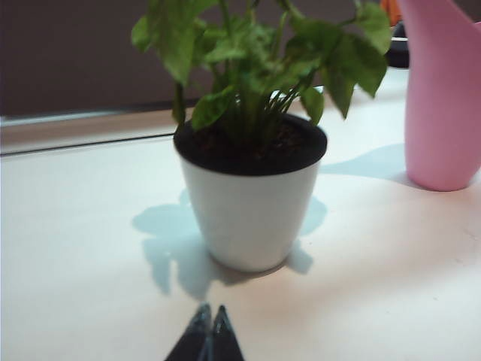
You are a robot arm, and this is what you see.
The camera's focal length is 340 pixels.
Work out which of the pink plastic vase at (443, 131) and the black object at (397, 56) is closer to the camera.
The pink plastic vase
